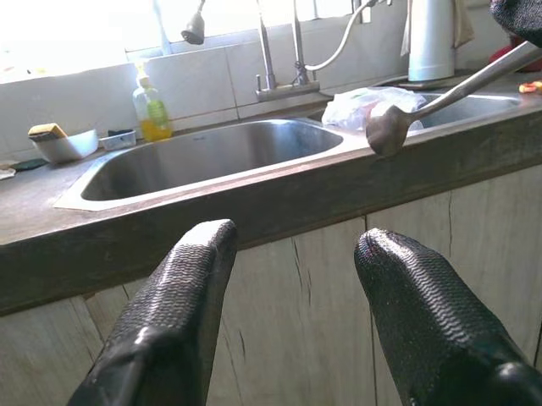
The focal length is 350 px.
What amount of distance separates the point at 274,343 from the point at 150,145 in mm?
551

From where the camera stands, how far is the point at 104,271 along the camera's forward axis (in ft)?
1.33

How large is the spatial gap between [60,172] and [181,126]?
0.32 metres

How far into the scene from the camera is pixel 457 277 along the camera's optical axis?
6.9cm

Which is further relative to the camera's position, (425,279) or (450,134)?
(450,134)

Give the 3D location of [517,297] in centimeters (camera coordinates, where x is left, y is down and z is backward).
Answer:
(-48.0, 18.8, -66.7)

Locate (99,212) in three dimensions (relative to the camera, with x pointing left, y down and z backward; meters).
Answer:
(0.209, 0.014, -0.414)

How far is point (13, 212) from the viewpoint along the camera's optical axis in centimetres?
48.1

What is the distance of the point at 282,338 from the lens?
0.54 m

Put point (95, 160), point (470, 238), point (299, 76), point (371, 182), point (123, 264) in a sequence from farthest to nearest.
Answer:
point (299, 76), point (95, 160), point (470, 238), point (371, 182), point (123, 264)

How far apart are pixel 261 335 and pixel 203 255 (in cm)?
49.1

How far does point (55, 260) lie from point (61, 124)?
0.58m

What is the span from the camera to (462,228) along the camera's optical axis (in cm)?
56.1

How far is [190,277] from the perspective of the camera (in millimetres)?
66

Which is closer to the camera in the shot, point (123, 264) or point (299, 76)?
point (123, 264)

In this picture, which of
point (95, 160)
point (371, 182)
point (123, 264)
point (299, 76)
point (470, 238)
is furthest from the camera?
point (299, 76)

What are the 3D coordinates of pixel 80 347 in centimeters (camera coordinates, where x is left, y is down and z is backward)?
(25.7, 19.5, -45.6)

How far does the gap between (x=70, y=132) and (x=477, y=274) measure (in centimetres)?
94.9

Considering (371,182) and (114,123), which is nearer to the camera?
(371,182)

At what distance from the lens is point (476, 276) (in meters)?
0.61

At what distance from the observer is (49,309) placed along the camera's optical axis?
1.398 ft

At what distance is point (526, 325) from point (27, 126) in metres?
1.20

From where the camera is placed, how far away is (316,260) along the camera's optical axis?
500 mm
